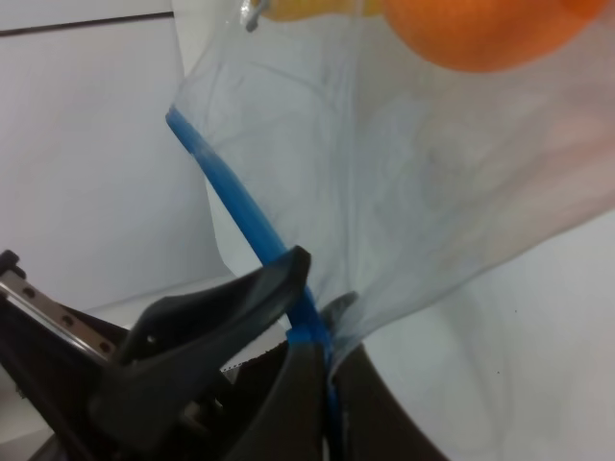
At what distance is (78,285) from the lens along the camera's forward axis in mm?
907

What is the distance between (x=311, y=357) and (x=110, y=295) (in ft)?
2.956

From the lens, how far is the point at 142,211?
0.874m

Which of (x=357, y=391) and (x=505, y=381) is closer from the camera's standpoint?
(x=357, y=391)

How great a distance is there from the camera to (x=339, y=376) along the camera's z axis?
9.9 centimetres

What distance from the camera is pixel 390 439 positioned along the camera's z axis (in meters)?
0.081

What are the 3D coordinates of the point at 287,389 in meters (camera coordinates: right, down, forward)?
(-0.003, 0.025, 0.095)

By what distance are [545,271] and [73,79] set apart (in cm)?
68.3

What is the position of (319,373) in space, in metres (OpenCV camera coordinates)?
(0.002, 0.024, 0.100)

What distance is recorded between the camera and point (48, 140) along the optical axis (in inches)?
30.06

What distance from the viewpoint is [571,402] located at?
0.732 feet

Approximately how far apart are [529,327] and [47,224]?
29.33 inches

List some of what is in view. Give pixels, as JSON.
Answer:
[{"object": "bag", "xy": [414, 182]}, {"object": "orange fruit", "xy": [479, 34]}]

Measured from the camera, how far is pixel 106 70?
752mm

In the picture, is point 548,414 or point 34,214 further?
point 34,214

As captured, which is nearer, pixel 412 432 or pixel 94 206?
pixel 412 432

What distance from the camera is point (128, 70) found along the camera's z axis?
761mm

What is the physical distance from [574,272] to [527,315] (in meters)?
0.034
